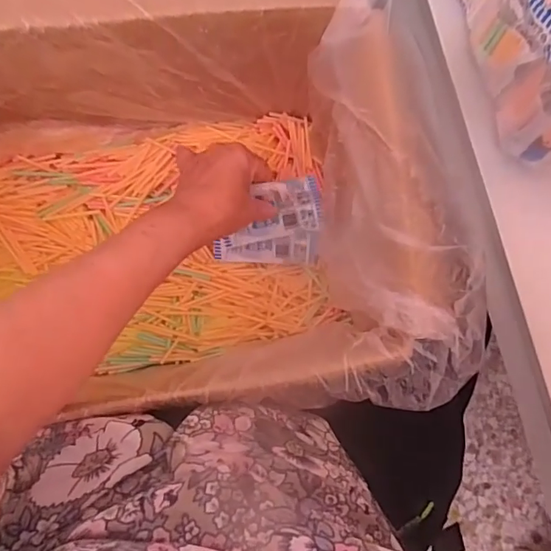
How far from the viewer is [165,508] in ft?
0.759

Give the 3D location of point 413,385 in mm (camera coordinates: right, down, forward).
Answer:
(96, 77, 329)

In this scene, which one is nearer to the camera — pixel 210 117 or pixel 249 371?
pixel 249 371

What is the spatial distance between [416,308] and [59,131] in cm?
38.3

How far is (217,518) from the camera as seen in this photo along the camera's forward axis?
8.97 inches

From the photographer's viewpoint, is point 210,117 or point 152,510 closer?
point 152,510

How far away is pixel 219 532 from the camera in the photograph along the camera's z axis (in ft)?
0.738

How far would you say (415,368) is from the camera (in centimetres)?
32.7

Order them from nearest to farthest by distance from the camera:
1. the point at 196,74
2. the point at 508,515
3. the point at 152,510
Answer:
the point at 152,510 < the point at 196,74 < the point at 508,515

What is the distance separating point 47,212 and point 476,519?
1.020 metres

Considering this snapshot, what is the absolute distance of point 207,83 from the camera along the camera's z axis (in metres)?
0.410

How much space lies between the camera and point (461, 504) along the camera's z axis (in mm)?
991

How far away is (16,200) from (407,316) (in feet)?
1.312

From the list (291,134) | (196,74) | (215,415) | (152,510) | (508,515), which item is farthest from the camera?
(508,515)

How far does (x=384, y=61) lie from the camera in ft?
1.118

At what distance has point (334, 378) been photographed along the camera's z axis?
321 millimetres

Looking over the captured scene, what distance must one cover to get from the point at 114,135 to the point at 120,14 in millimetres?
188

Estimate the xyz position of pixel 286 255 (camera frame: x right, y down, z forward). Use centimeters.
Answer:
(1.2, -2.1, 49.2)

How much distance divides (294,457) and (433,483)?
0.623 ft

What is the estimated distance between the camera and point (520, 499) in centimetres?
98.7

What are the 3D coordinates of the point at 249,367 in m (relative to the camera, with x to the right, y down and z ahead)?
(-0.018, 0.063, 0.323)

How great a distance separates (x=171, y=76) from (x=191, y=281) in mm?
204

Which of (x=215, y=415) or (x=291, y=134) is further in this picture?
(x=291, y=134)
